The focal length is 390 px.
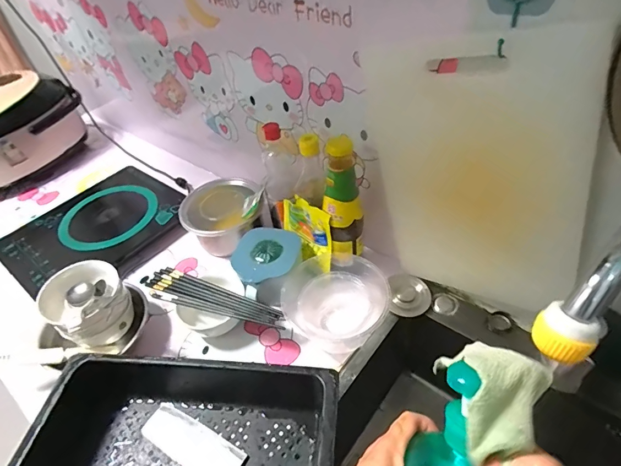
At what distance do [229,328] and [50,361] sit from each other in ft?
0.896

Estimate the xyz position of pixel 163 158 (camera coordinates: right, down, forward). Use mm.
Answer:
(-453, -228, 1214)

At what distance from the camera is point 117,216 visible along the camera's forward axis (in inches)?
32.88

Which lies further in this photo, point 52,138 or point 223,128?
point 52,138

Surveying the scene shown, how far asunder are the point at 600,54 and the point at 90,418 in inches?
28.14

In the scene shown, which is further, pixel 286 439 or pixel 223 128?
pixel 223 128

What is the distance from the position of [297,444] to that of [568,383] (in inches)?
14.13

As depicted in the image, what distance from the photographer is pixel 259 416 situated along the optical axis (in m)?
0.558

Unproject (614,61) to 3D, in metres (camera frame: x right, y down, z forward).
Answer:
(0.264, -0.149, 0.343)

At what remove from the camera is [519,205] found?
51.6 centimetres

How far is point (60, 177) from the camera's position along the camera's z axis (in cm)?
103.4

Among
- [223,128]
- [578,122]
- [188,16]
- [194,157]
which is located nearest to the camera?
[578,122]

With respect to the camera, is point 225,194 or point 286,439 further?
point 225,194

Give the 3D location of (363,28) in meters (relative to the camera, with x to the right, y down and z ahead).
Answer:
(0.066, -0.256, 0.494)

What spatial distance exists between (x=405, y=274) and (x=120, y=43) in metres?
0.902

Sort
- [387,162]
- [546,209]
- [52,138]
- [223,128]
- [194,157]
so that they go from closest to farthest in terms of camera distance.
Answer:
[546,209], [387,162], [223,128], [52,138], [194,157]

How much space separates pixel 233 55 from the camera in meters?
0.693

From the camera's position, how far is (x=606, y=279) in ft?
1.038

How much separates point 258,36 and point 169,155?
27.40 inches

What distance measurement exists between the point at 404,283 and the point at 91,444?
521mm

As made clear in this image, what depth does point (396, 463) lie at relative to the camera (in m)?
0.314

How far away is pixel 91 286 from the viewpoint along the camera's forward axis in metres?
0.659

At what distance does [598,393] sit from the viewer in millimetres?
524
